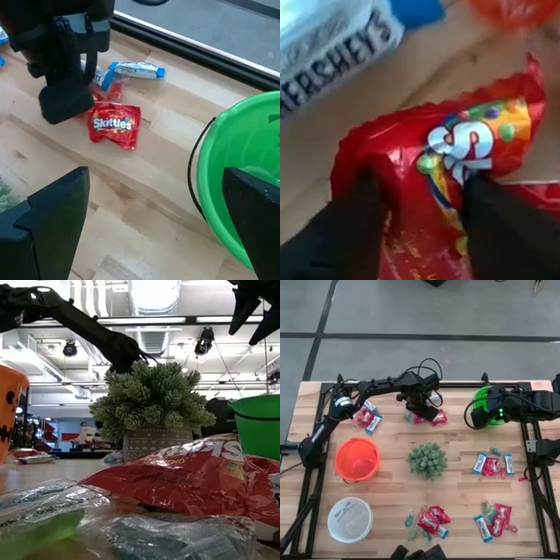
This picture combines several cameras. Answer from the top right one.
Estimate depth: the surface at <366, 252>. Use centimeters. 6.4 centimeters.
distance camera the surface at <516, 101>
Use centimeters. 9.3 centimeters.
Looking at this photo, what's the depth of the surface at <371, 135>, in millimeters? 92 millimeters.
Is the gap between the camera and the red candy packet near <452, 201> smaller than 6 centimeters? No.
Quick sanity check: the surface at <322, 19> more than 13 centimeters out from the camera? No.
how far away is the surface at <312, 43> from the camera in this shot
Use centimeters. 7.7 centimeters.
